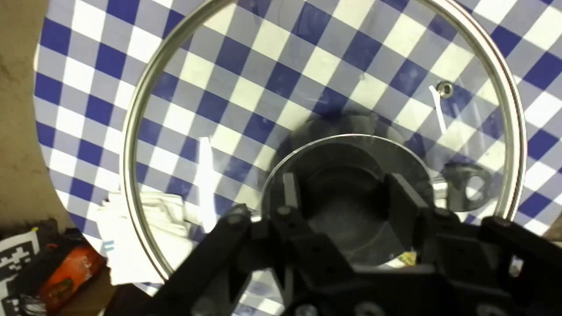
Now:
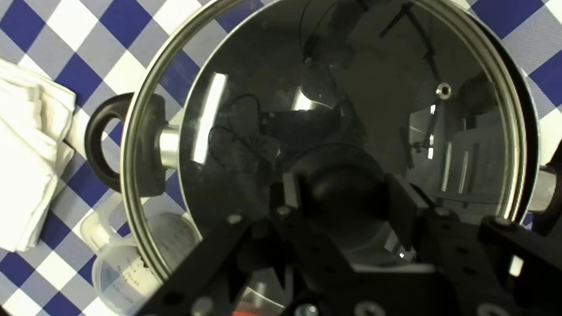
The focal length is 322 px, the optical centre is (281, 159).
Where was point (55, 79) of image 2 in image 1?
[165, 191]
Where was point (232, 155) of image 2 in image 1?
hidden
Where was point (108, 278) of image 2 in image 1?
hidden
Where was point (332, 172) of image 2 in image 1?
moved
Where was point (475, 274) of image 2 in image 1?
on the gripper
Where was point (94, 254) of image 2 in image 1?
hidden
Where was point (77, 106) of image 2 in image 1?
[184, 201]
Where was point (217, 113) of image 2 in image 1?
hidden
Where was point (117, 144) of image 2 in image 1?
hidden
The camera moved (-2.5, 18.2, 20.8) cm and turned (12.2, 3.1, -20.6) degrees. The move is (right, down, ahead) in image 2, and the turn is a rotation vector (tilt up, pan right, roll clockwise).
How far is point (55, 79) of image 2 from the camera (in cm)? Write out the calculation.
Same point in image 1: (165, 191)
Lens distortion: small
With the camera's turn undone = (165, 191) rotated by (-12.2, -3.1, 20.6) degrees = (125, 213)
Disparity in y = 213 - 79 = 134 px
Pixels from centre = 213 - 159 = 54 px
Depth = (focal length × move down - pixels from centre × move ahead) / disparity = (322 × 18.2 - 54 × 20.8) / 134 = (5860.4 - 1123.2) / 134 = 4737.2 / 134 = 35.4 cm
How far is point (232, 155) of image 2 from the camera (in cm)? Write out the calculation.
Same point in image 1: hidden, so can't triangulate
Estimated depth ≈ 20.4 cm
